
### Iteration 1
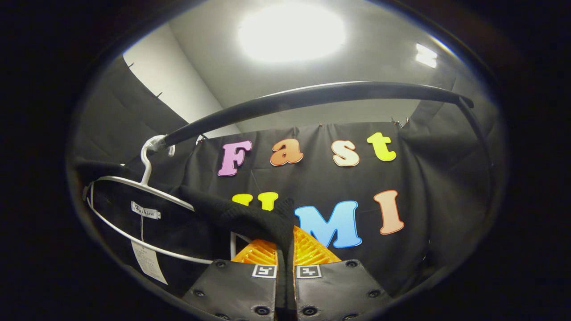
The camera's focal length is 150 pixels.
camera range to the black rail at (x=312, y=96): 0.098 meters

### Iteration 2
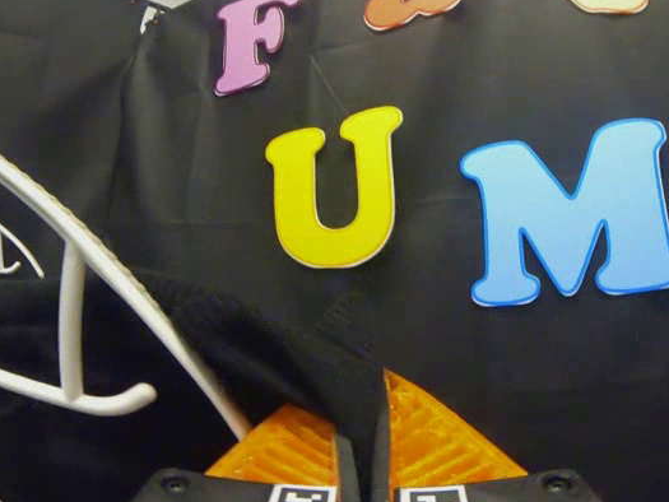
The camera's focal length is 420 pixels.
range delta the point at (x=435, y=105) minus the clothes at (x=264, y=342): 0.528 meters

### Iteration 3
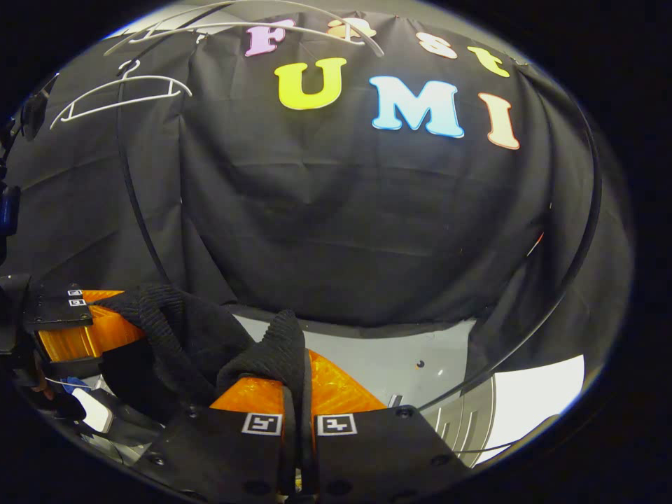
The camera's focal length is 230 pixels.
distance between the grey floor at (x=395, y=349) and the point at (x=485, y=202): 0.862 meters
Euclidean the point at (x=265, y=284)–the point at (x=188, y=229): 0.485 meters

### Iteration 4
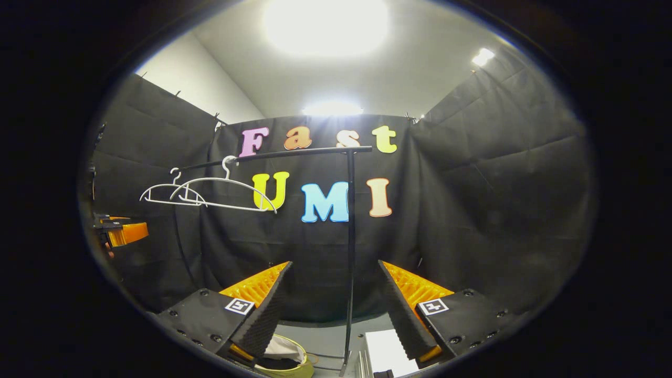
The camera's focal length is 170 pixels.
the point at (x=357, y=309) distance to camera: 1.030 meters
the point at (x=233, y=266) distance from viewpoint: 0.985 meters
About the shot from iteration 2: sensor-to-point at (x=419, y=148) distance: 0.668 meters
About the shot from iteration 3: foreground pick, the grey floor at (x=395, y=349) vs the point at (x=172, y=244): the point at (x=172, y=244)
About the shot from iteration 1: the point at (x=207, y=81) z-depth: 1.845 meters
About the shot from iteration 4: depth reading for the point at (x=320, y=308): 1.003 meters
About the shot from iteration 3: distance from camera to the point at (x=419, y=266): 0.944 meters
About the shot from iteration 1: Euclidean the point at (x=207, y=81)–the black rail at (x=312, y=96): 2.739 meters
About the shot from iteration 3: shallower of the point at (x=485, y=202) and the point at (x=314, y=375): the point at (x=314, y=375)
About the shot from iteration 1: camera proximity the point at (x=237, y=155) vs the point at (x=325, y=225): the point at (x=325, y=225)
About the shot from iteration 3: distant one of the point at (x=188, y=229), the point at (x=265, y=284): the point at (x=265, y=284)
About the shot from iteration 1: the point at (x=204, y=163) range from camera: 1.028 meters
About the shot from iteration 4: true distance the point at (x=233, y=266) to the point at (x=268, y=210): 0.585 meters
